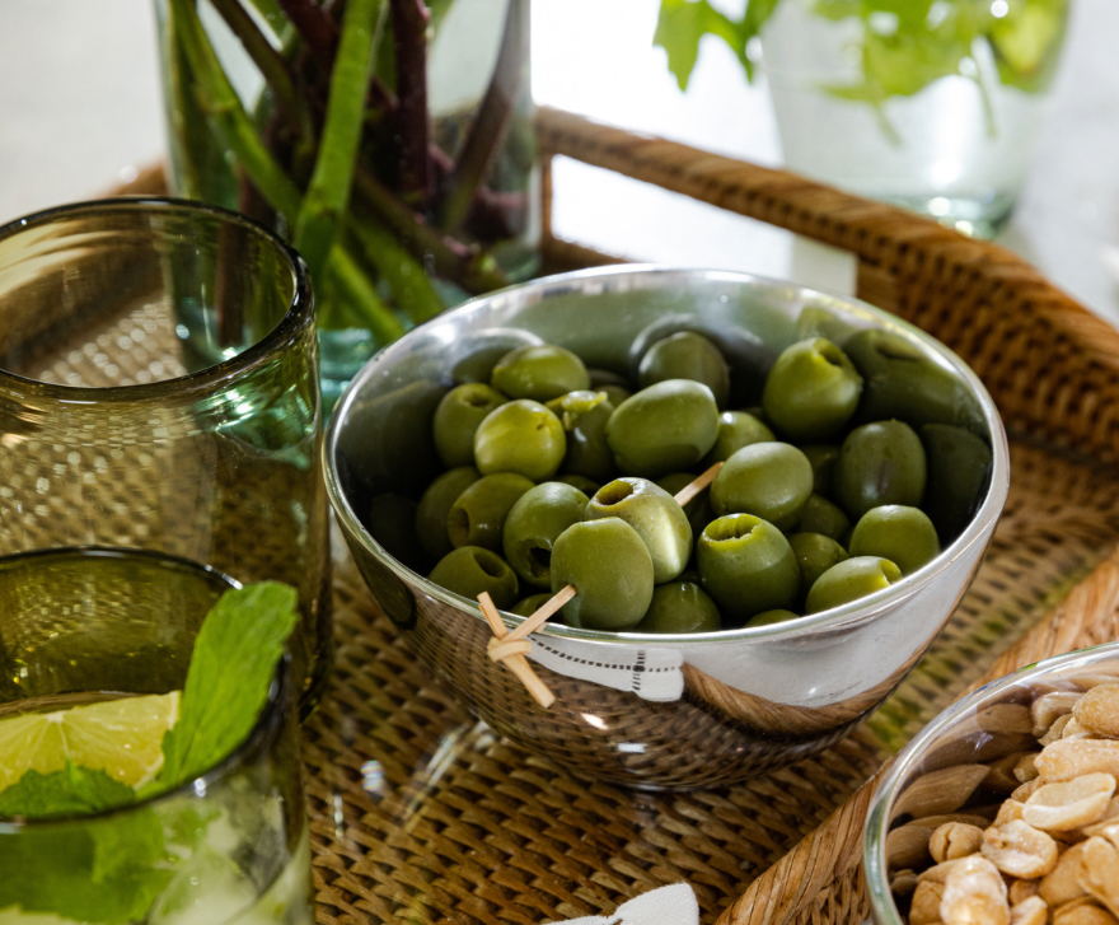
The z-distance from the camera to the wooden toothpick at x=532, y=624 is 0.386 metres.
